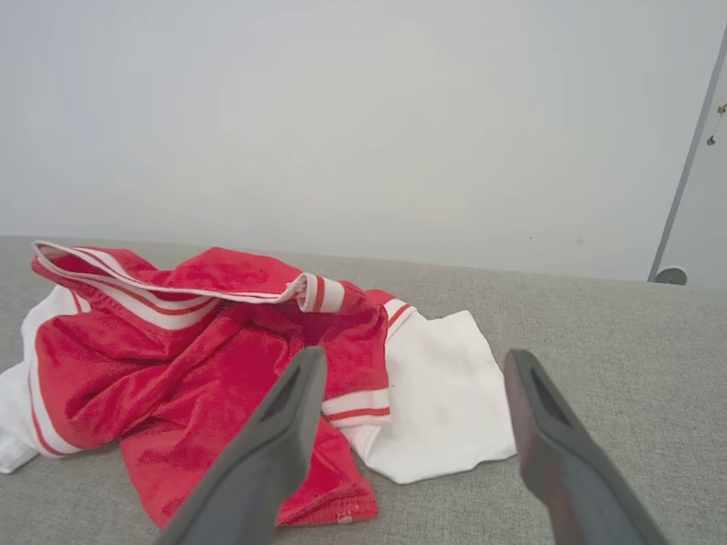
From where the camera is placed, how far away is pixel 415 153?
591 mm

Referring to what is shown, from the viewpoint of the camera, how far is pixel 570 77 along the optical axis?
50.6cm

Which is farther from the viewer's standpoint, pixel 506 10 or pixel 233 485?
pixel 506 10

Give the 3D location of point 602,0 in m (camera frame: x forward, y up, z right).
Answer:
(0.466, 0.292, 0.255)

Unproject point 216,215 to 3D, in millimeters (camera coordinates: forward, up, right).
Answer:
(706, 84, -218)

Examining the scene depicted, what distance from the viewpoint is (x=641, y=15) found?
46.2 cm

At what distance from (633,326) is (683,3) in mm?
373

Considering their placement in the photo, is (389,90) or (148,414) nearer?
(148,414)

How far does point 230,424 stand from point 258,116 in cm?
48.6

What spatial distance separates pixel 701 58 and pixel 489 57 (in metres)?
0.232

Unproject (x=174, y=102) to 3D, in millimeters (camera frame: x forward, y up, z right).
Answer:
(639, 227, -252)

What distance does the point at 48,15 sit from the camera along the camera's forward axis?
0.623 m

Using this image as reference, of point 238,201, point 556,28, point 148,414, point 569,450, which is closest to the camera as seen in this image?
point 569,450

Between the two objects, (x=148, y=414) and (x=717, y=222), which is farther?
(x=717, y=222)

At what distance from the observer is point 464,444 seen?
0.771 ft

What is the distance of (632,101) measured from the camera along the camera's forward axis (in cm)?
50.2

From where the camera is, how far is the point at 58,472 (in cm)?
25.5

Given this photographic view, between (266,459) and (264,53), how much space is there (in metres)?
0.594

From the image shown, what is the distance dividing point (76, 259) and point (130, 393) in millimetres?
79

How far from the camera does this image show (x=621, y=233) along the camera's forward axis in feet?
1.874

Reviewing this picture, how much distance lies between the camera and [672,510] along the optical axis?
20.0 cm

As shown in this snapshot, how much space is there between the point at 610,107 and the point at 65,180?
30.82 inches

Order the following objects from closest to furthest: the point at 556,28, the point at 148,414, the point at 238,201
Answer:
the point at 148,414 → the point at 556,28 → the point at 238,201
